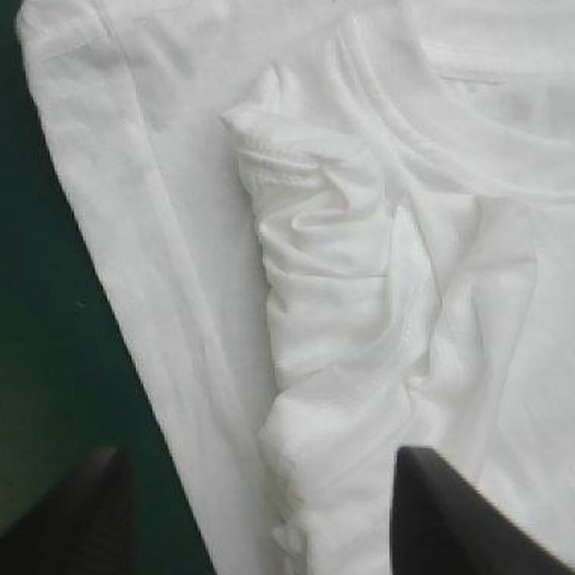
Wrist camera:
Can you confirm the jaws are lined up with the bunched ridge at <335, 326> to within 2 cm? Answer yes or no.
no

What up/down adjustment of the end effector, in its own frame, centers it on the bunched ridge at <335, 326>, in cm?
The up/down offset of the bunched ridge at <335, 326> from the tool axis, in the tool frame, is 3 cm down.

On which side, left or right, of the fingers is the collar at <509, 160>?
Compared with the jaws, the collar at <509, 160> is off to the right.

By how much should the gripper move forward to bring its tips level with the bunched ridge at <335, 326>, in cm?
In the pointing direction, the distance still to close between the jaws and the bunched ridge at <335, 326> is 14 cm.

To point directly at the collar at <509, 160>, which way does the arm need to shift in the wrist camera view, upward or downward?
To point straight at the collar at <509, 160>, the robot's hand shifts in its camera picture up.

